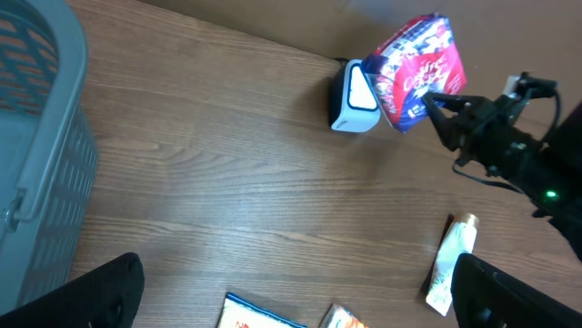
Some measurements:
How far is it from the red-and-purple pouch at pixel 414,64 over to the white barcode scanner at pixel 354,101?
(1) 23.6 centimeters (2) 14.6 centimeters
(2)
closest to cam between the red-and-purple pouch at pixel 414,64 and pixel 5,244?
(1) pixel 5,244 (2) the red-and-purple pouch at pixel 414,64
(1)
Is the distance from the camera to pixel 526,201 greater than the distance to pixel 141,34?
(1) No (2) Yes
(2)
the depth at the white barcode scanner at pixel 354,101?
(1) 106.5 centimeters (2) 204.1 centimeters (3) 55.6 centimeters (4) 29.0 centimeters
(3)
